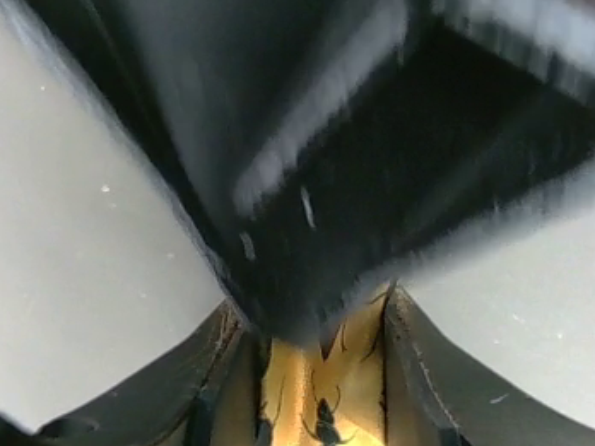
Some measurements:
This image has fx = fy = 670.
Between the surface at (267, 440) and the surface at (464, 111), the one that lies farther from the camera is the surface at (267, 440).
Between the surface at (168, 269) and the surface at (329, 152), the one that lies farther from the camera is the surface at (168, 269).
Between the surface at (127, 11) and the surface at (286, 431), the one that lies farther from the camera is the surface at (286, 431).
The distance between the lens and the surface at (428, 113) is 3 inches.
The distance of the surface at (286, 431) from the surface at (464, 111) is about 3 inches.
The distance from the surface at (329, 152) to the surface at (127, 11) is 1 inch.
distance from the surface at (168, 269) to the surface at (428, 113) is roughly 4 inches
